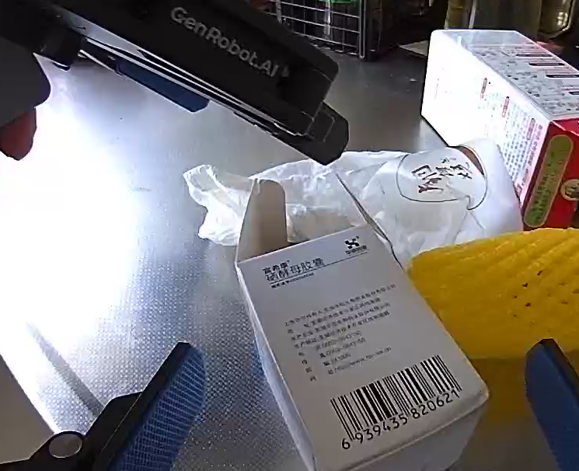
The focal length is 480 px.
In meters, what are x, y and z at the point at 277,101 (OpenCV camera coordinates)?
(-0.003, -0.032, 0.111)

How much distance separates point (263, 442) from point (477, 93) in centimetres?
18.2

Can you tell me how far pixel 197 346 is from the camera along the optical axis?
6.82 inches

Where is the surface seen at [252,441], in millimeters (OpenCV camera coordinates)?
(-14, 66, 145)

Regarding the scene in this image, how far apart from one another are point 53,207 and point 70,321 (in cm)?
8.4

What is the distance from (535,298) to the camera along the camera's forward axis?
0.132 metres

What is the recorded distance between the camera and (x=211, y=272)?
0.655 feet

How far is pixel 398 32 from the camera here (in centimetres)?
36.3

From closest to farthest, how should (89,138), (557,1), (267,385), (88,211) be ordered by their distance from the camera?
1. (267,385)
2. (88,211)
3. (89,138)
4. (557,1)

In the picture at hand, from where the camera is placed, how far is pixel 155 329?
18.0 cm

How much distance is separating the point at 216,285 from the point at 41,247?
0.326 feet

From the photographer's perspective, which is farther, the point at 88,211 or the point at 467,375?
the point at 88,211

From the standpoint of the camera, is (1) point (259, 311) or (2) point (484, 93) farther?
(2) point (484, 93)

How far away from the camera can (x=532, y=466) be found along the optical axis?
0.126 meters

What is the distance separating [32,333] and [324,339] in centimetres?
13.6

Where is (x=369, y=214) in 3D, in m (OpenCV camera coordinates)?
(0.028, -0.007, 0.165)

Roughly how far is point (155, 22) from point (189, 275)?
0.124 m

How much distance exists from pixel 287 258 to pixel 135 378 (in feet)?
0.250

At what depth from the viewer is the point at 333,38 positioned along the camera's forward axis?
1.184 feet

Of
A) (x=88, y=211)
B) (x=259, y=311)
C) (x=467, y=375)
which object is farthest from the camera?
(x=88, y=211)

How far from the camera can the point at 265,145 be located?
0.267 metres

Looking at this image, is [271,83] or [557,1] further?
[557,1]

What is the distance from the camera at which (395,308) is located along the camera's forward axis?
122 mm
